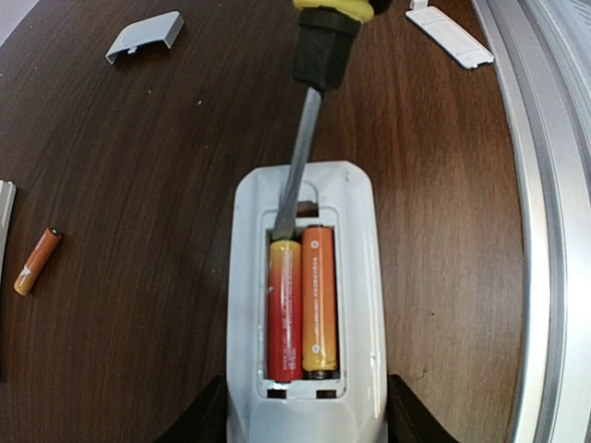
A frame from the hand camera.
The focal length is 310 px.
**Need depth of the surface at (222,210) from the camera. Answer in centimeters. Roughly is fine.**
12

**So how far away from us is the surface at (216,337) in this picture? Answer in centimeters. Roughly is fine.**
11

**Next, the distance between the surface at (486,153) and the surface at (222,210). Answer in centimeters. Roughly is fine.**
12

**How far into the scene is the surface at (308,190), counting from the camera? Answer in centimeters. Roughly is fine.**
10

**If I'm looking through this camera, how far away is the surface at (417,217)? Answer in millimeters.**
112

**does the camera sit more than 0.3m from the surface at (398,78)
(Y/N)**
N

